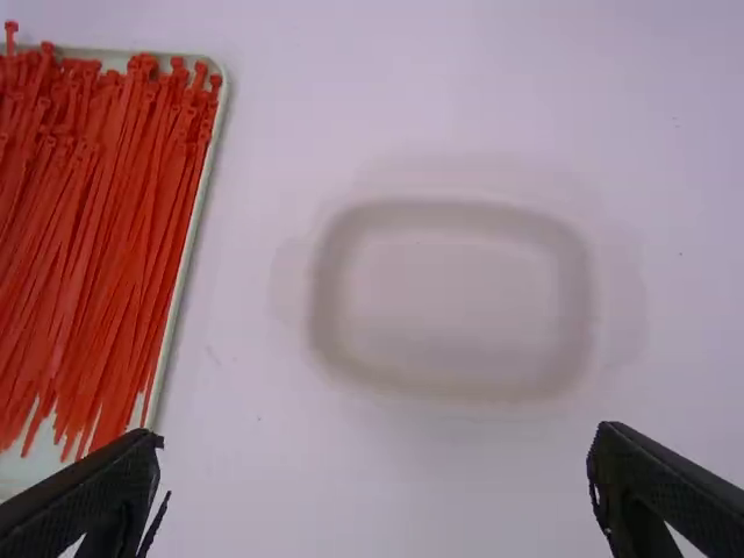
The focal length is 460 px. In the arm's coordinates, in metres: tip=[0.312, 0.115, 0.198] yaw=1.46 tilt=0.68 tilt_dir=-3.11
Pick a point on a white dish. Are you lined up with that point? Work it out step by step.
White dish: at (453, 305)
Spot straight below the gripper: (415, 405)
Error right in the image ≈ 0.029 m
Error up in the image ≈ 0.070 m
Image right, in the arm's axes = (cos(yaw), sin(yaw)) = (cos(1.46), sin(1.46)) = (0.111, 0.994)
Image up, in the arm's axes = (-sin(yaw), cos(yaw)) = (-0.994, 0.111)
Move = error right × image right + error up × image up = 0.029 × (0.111, 0.994) + 0.070 × (-0.994, 0.111) = (-0.066, 0.037) m
Goal = tip + move = (0.312, 0.115) + (-0.066, 0.037) = (0.246, 0.152) m
Distance to move = √((-0.066)² + 0.037²) = 0.076 m
Lined up (within 0.02 m)? 0.076 ≥ 0.02, so no
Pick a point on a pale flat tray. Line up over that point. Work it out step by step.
Pale flat tray: at (47, 453)
Spot straight below the gripper: (415, 405)
Error right in the image ≈ -0.277 m
Error up in the image ≈ -0.036 m
Image right, in the arm's axes = (cos(yaw), sin(yaw)) = (cos(1.46), sin(1.46)) = (0.111, 0.994)
Image up, in the arm's axes = (-sin(yaw), cos(yaw)) = (-0.994, 0.111)
Move = error right × image right + error up × image up = -0.277 × (0.111, 0.994) + (-0.036) × (-0.994, 0.111) = (0.005, -0.279) m
Goal = tip + move = (0.312, 0.115) + (0.005, -0.279) = (0.317, -0.164) m
Distance to move = √(0.005² + (-0.279)²) = 0.279 m
Lined up to begin with (within 0.02 m)? 0.279 ≥ 0.02, so no
